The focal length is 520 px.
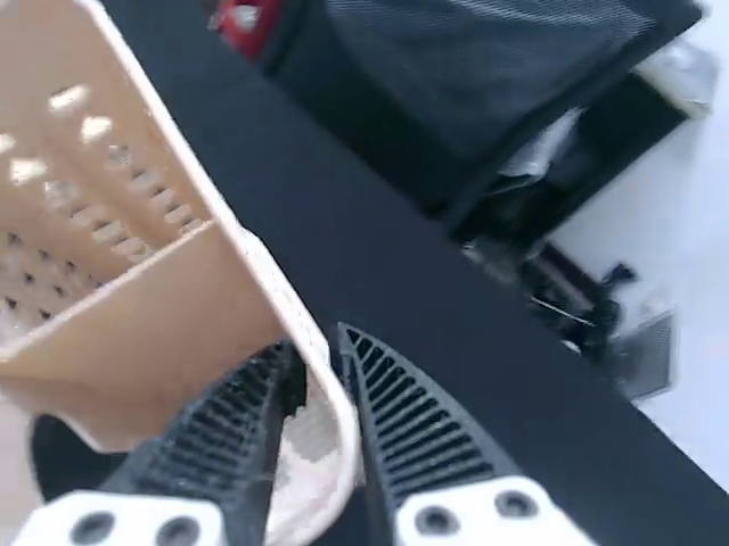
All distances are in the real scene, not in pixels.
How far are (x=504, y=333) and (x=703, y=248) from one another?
130.3cm

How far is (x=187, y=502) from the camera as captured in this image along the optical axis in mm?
75

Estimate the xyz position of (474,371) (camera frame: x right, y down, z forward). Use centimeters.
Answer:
(8.6, 7.8, 38.4)

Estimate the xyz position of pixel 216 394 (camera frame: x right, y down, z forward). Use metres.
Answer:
(-0.028, 0.025, 0.102)

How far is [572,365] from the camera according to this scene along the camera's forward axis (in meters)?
0.434

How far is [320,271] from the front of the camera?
0.376 m

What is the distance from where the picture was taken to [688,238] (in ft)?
5.076

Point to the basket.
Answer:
[137, 330]

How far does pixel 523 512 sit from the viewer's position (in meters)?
0.078

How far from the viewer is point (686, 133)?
1.460 metres

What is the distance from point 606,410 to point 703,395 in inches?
30.61

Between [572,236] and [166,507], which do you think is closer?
[166,507]

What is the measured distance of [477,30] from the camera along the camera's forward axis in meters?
0.501

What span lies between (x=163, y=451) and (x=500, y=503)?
5.5 cm

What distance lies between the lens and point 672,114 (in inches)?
54.79

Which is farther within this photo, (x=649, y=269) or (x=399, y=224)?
(x=649, y=269)

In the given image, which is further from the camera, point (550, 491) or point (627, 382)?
point (627, 382)

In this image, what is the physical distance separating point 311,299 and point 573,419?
8.78 inches
